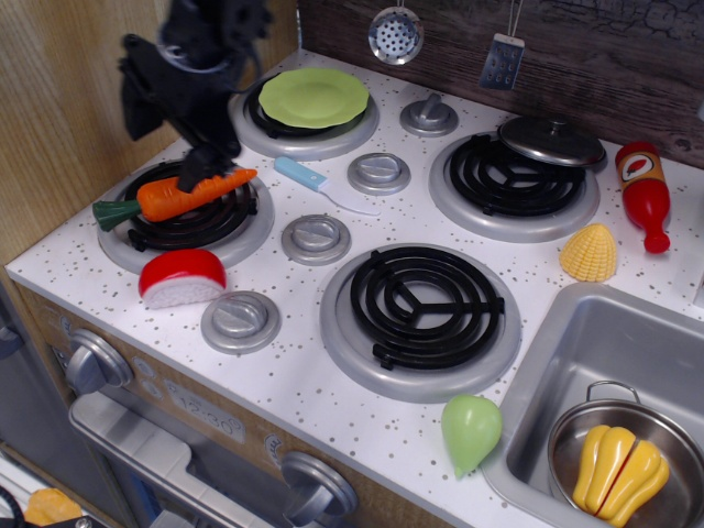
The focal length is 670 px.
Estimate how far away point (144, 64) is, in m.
0.41
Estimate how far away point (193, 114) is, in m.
0.40
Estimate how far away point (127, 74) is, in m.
0.42
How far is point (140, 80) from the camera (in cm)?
41.7
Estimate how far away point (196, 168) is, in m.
0.42
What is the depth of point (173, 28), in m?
0.36
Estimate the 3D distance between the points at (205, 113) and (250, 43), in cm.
5.8
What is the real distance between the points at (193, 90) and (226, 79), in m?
0.03
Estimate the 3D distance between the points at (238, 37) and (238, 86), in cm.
6.8
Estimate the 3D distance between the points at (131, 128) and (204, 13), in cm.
13.6
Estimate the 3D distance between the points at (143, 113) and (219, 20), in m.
0.12
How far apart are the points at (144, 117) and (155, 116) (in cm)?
1.1
